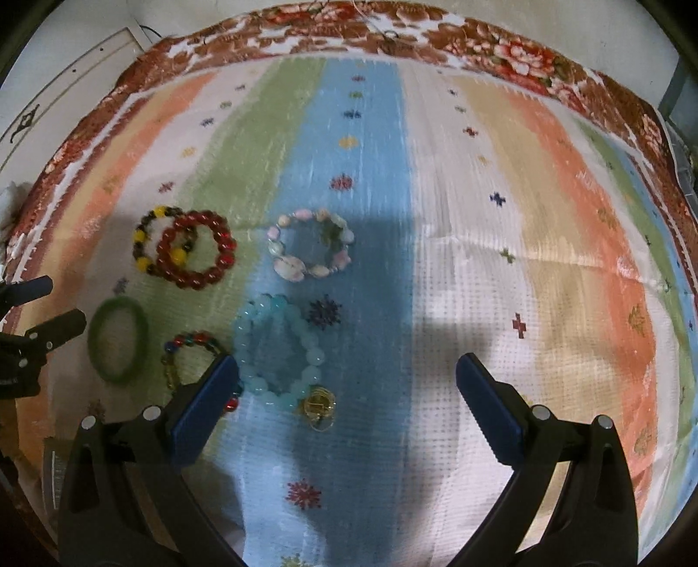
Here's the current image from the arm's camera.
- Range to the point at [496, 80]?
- 36.2cm
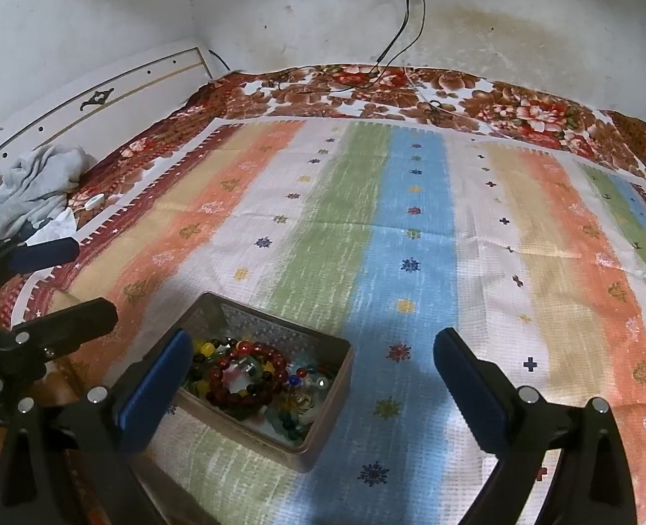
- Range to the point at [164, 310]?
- 31.3cm
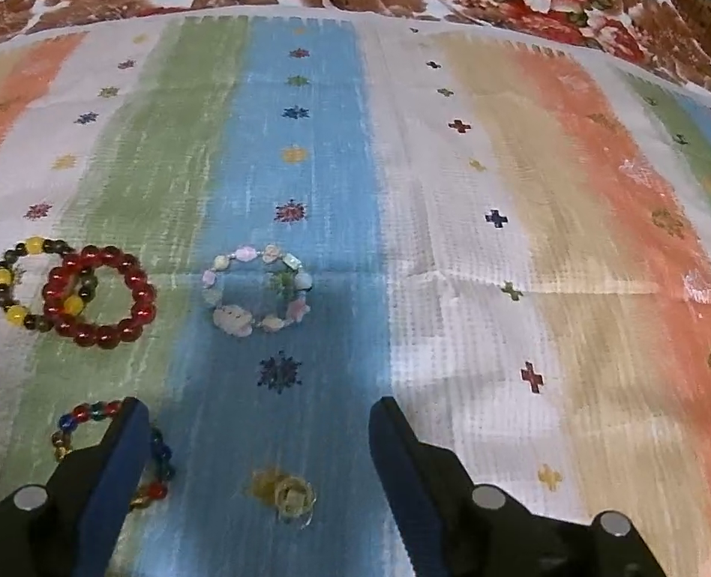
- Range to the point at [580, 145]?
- 39.2cm
